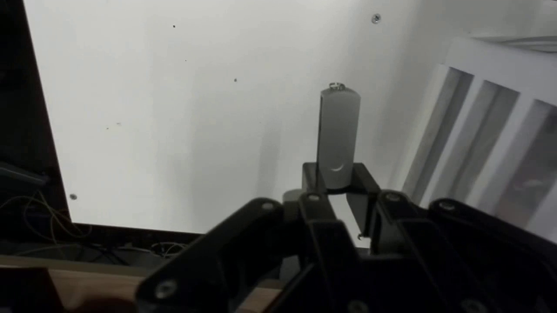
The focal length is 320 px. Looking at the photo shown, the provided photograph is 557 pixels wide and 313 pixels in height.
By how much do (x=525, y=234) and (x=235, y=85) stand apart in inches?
10.12

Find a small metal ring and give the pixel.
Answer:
[337,86]

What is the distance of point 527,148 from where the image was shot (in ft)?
0.669

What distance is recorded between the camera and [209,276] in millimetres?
86

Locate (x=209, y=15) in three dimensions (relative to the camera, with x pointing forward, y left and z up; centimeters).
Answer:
(28.2, 6.2, 12.6)

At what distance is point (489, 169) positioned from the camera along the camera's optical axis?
0.717 feet

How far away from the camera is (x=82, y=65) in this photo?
1.002ft

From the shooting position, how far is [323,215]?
11.4cm

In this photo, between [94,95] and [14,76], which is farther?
[14,76]

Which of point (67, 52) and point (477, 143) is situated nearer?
point (477, 143)

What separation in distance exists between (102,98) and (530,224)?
14.53 inches

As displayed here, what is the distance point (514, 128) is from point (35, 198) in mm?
1536

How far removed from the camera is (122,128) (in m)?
0.331

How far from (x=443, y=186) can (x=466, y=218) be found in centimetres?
17.3

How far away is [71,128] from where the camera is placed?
334 millimetres

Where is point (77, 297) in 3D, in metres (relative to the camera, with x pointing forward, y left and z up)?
(0.553, 0.349, -0.242)

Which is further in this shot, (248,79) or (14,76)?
(14,76)

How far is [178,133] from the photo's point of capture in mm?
333
